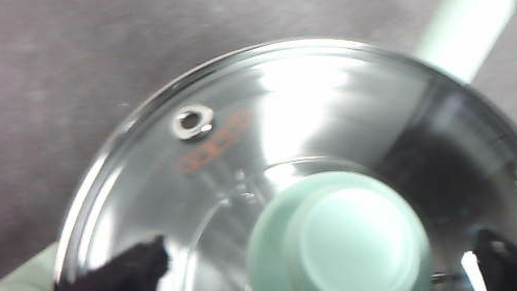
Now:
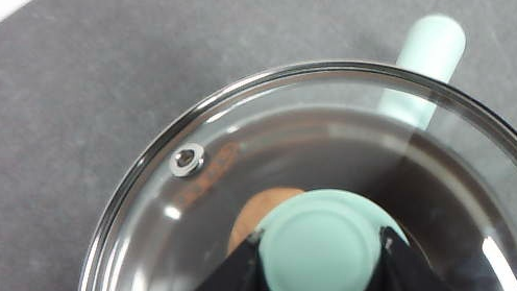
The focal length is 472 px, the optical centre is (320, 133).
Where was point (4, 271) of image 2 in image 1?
out of view
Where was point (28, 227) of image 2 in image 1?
out of view
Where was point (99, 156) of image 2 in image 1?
[50, 68]
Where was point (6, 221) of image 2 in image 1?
out of view
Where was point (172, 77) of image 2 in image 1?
out of view
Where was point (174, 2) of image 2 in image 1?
out of view
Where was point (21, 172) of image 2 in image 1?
out of view
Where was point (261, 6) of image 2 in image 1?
out of view
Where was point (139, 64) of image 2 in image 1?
out of view
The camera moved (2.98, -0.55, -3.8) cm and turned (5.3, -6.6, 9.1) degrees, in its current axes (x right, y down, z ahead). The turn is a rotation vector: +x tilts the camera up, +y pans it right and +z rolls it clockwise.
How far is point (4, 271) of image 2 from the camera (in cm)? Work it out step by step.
Same point in image 1: out of view, so can't triangulate
Depth ≈ 33.1 cm
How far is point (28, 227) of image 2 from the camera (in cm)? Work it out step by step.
Same point in image 1: out of view, so can't triangulate
Depth ≈ 34.5 cm
